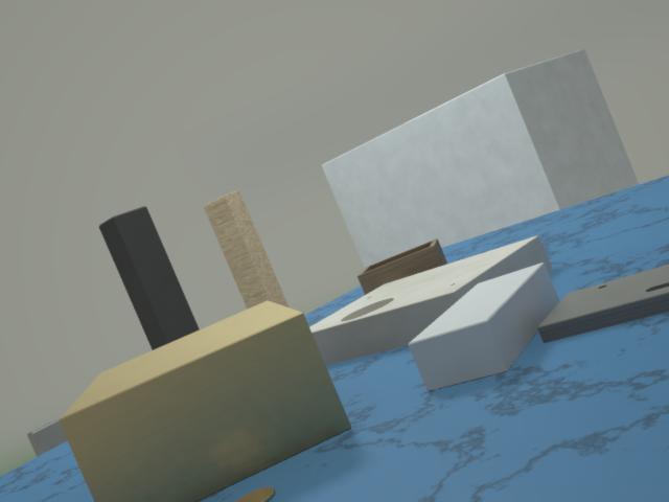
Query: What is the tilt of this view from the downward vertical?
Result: 87 deg
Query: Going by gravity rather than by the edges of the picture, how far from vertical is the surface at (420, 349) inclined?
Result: 0 deg
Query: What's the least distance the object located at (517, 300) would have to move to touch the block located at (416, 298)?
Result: 1.8 cm
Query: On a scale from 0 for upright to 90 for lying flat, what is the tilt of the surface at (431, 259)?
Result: 0 deg
